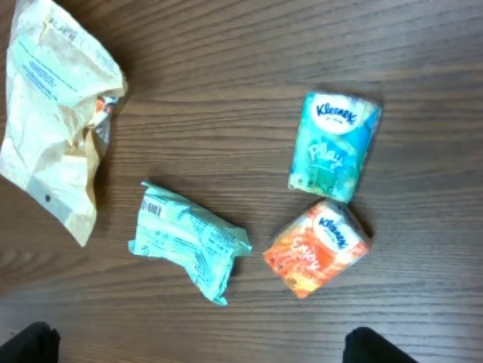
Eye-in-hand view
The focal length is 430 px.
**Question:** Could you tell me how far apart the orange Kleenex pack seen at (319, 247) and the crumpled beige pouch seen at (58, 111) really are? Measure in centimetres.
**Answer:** 24.4 centimetres

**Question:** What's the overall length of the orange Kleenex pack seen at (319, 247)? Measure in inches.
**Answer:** 3.1 inches

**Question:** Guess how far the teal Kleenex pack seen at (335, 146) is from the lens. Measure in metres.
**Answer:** 0.309 metres

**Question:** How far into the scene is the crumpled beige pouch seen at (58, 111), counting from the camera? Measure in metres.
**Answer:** 0.367 metres

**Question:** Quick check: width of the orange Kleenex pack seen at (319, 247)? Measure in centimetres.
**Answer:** 5.5 centimetres

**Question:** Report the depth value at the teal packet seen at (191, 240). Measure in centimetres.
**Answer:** 39.0 centimetres

